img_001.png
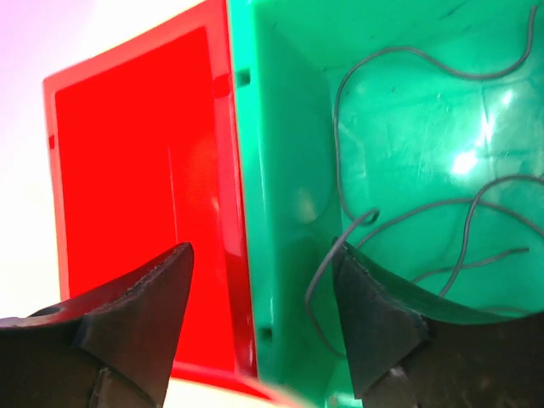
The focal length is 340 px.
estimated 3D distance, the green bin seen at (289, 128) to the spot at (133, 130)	7.0 centimetres
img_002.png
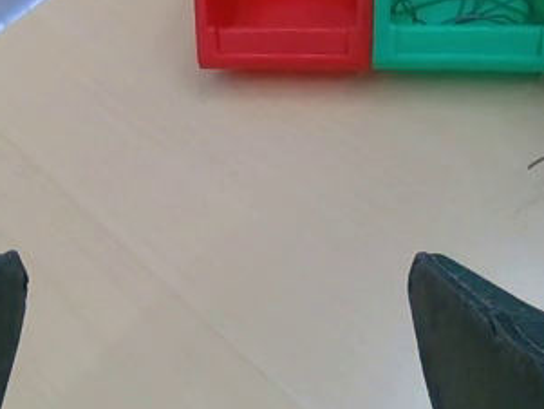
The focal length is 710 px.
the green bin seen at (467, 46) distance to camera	45.8 centimetres
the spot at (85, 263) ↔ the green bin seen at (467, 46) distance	28.1 centimetres
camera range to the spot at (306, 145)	47.7 centimetres
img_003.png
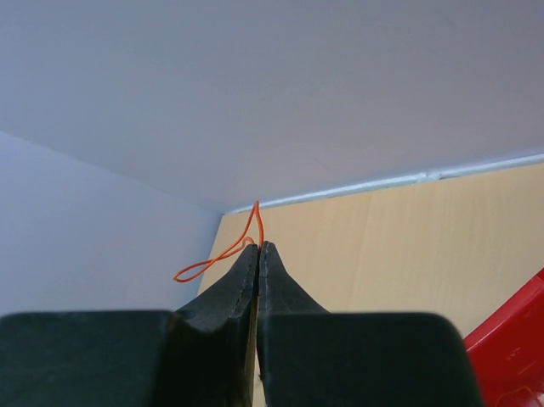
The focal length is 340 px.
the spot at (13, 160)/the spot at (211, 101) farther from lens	the spot at (13, 160)
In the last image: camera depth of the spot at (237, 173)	58.5 centimetres
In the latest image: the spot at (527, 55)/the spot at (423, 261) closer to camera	the spot at (527, 55)
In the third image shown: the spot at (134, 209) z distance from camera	80.7 centimetres
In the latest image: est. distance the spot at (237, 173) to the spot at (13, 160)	49.5 centimetres
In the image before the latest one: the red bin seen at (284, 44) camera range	48.0 centimetres
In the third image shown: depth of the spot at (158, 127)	50.4 centimetres
